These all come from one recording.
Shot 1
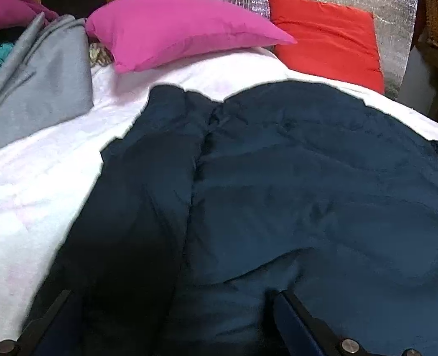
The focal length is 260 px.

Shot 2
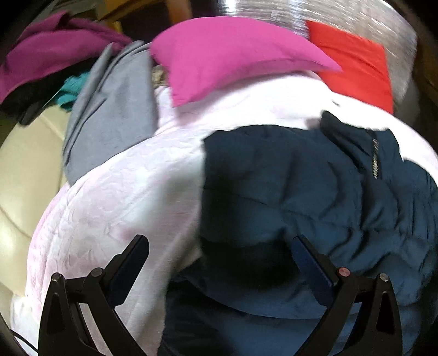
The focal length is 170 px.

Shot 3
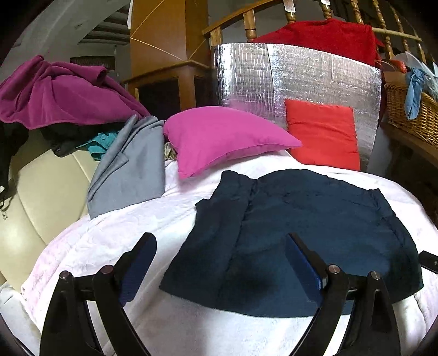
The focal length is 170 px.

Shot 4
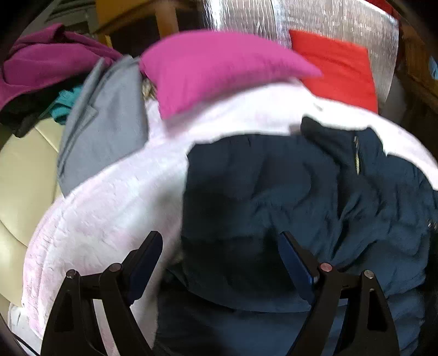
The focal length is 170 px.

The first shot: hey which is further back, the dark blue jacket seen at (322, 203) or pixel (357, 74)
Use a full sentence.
Seen from the camera, of the dark blue jacket seen at (322, 203) and pixel (357, 74) the further one is pixel (357, 74).

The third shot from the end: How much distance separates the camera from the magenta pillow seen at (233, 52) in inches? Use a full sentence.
The picture puts the magenta pillow seen at (233, 52) at a depth of 8.2 inches.

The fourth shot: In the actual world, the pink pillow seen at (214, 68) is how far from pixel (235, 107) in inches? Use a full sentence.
Going straight from the pink pillow seen at (214, 68) to pixel (235, 107) covers 4.8 inches.

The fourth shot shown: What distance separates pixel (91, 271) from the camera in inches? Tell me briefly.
Pixel (91, 271) appears at a camera distance of 6.7 inches.

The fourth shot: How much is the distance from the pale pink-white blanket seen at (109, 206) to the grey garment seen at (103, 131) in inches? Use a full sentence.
Going straight from the pale pink-white blanket seen at (109, 206) to the grey garment seen at (103, 131) covers 7.7 inches.

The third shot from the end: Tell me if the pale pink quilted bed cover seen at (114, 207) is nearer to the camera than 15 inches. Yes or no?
Yes

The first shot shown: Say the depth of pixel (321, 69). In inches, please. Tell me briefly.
Pixel (321, 69) has a depth from the camera of 27.4 inches.

